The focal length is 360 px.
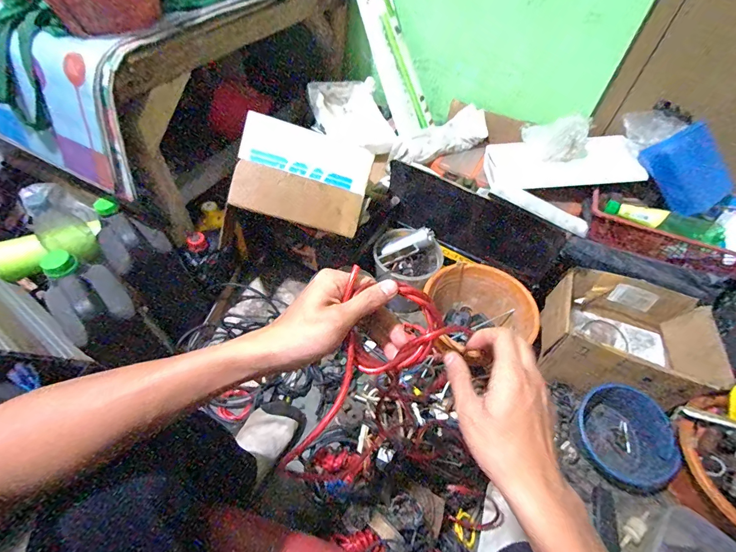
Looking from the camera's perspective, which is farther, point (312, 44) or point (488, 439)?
point (312, 44)

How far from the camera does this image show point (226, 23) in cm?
69.1

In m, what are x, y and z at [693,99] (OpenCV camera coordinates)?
(0.771, -0.419, 0.853)

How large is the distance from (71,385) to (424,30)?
1092 millimetres

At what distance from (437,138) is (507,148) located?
182 millimetres

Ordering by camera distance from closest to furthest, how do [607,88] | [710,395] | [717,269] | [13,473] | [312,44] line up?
[13,473], [710,395], [717,269], [607,88], [312,44]

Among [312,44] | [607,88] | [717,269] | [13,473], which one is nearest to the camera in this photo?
[13,473]

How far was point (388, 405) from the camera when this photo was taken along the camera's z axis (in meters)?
0.741

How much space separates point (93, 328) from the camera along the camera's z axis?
26.59 inches

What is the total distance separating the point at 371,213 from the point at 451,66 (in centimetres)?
48.1

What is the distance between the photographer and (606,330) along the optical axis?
0.891m

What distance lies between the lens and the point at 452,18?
36.67 inches

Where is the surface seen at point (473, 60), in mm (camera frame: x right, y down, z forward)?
(283, -579, 967)

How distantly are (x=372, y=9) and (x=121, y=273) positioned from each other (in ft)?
2.701

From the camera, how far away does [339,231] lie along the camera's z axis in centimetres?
79.5

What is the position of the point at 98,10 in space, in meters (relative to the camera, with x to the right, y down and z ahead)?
(-0.407, -0.401, 0.543)

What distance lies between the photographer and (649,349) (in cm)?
85.9

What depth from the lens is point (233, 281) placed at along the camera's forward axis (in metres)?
0.863

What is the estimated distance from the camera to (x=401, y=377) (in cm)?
76.7

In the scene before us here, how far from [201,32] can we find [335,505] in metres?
0.881

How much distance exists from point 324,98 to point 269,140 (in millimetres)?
374

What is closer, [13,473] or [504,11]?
[13,473]

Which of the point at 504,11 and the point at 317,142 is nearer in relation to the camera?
the point at 317,142
